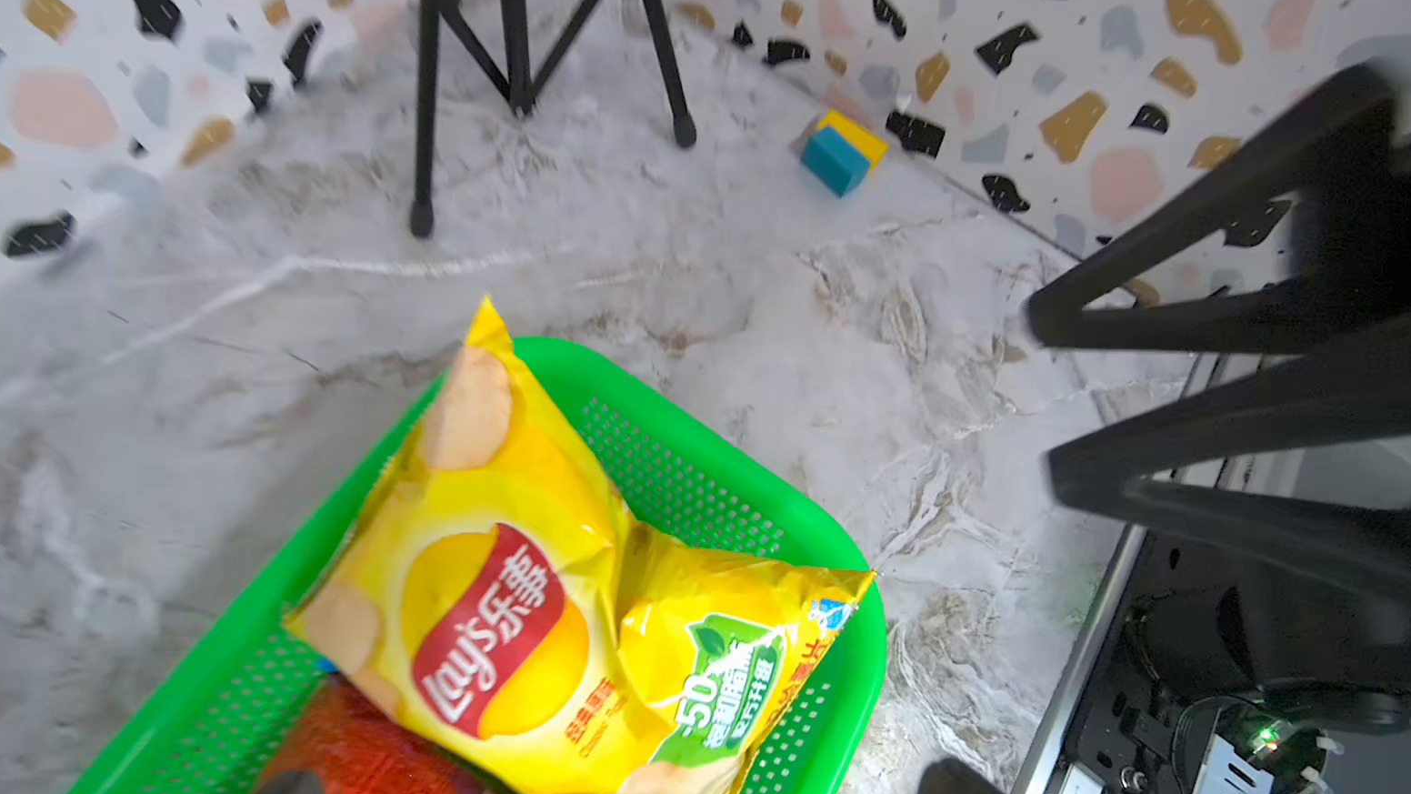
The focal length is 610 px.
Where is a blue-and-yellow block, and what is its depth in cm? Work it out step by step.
Pixel: (844, 152)
Endpoints: (812, 128), (867, 175)
Span in pixels = √((867 − 812)² + (175 − 128)²) = 72 px
Actual span ≈ 5.8 cm
Depth = focal length × actual span ÷ span in pixels = 610 × 5.8 ÷ 72 = 49.1 cm
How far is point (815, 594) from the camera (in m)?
0.233
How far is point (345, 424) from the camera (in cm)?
41.2
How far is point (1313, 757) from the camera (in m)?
0.384
